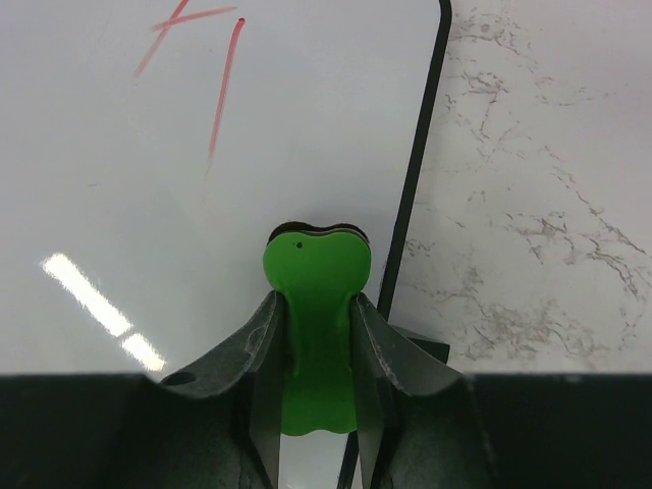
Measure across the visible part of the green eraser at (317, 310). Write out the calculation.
True span ≈ 7.2 cm
Opposite edges: (317, 227), (317, 430)
Span in the image = 430 - 227 = 203 px
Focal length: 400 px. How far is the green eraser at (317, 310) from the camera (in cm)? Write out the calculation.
Depth = focal length * true span / span in the image = 400 * 7.2 / 203 = 14.2 cm
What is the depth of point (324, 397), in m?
0.140
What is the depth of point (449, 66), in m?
0.204
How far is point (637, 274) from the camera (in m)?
0.151
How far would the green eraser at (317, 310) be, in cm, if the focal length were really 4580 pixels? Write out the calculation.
Depth = focal length * true span / span in the image = 4580 * 7.2 / 203 = 162.4 cm
